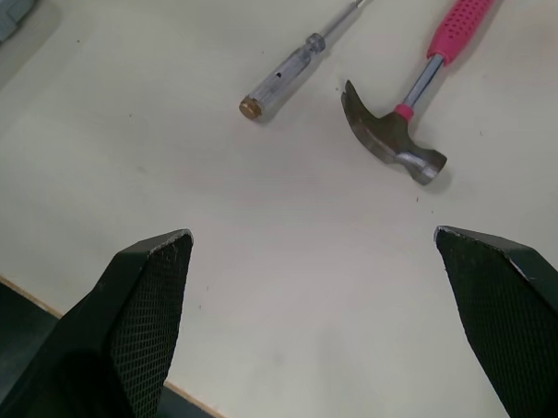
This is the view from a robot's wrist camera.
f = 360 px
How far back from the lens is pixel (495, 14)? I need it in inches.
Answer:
approx. 9.7 inches
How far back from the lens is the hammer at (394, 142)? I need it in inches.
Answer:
approx. 8.0 inches
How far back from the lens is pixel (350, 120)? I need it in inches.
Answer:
approx. 8.4 inches
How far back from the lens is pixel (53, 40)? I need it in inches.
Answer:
approx. 8.8 inches
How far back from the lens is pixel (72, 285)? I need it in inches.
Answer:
approx. 7.3 inches
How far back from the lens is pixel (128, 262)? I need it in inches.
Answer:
approx. 2.8 inches
